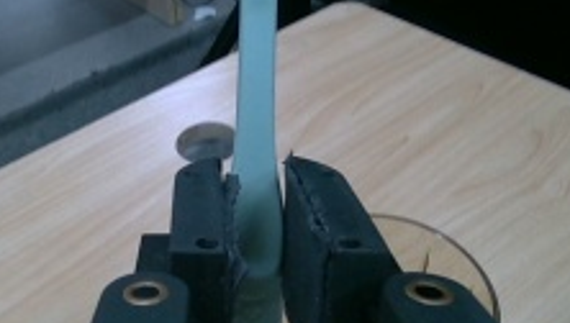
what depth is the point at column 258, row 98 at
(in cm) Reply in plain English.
That's 9.8cm.

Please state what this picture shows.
A dark two-jawed gripper is holding a long, pale blue-green object upright above a light wood-grain surface.

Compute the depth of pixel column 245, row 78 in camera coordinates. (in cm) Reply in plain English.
Looks like 9.8cm.

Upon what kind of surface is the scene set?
A light wood-grain tabletop

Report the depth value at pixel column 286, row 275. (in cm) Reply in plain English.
Close to 9.7cm.

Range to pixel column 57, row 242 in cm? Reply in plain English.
Roughly 35.3cm.

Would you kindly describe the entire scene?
Two dark gripper jaws with worn inner pads extend from the bottom of the view and clasp a slender, pale blue-green object. Beneath them is a light wood-grain table with a round hole in it, and a clear object with a circular rim is partly visible behind the right jaw. A grey area and a dark area lie beyond the edges of the table.

